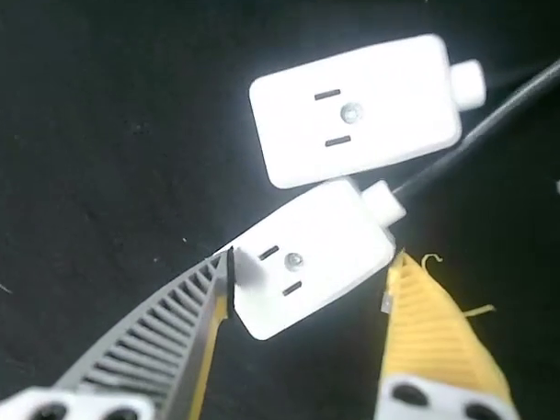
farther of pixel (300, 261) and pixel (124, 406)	pixel (300, 261)
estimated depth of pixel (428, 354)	8.8 cm
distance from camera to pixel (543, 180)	12.1 cm
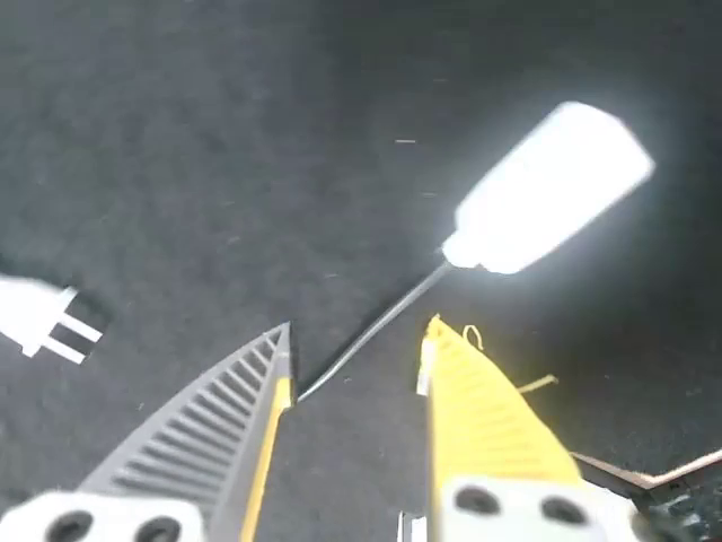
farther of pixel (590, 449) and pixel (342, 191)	pixel (590, 449)
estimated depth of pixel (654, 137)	16.3 cm
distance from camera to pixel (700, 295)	18.3 cm
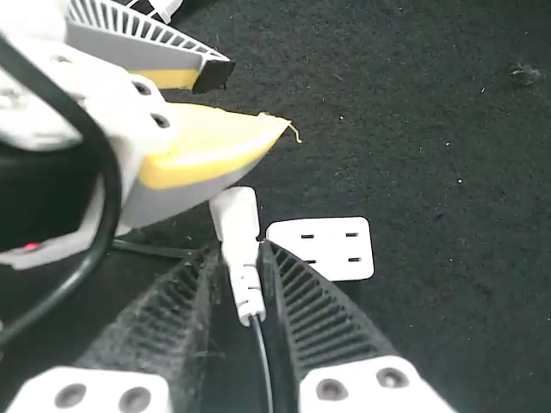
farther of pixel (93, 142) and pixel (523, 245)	pixel (523, 245)
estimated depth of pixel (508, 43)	24.4 cm
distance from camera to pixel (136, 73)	12.4 cm
